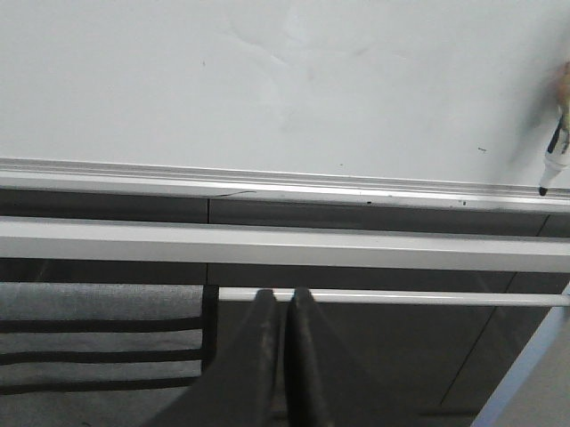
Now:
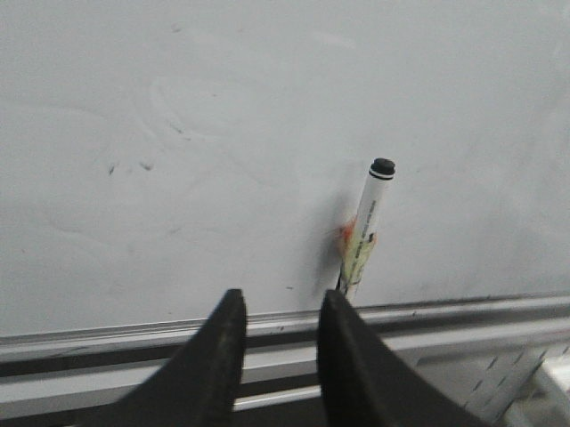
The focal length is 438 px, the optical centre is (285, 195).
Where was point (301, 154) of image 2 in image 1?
out of view
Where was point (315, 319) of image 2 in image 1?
[507, 198]
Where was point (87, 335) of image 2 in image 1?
[257, 179]
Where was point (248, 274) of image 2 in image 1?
[436, 123]
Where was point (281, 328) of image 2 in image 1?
[464, 203]
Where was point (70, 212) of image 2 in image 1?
[254, 13]
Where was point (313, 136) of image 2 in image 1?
out of view
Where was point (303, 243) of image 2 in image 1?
[511, 84]
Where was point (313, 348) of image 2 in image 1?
[495, 240]
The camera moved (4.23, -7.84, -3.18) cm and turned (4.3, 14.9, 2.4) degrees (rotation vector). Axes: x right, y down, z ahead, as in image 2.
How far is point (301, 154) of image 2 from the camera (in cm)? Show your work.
In image 1: out of view, so can't triangulate
Estimated depth ≈ 26.4 cm
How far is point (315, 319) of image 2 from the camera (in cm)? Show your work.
In image 1: (507, 198)
Lens distortion: small
Without the rotation = (507, 198) rotated by (-4.3, -14.9, -2.4) degrees = (379, 223)
Disparity in y = 223 − 319 = -96 px
Pixels from centre = 223 − 195 = 28 px
Depth = (focal length × move down − pixels from centre × move ahead) ÷ disparity = (438 × (-7.84) − 28 × (-3.18)) ÷ (-96) = (-3433.92 − (-89.04)) ÷ (-96) = -3344.88 ÷ (-96) = 34.8 cm
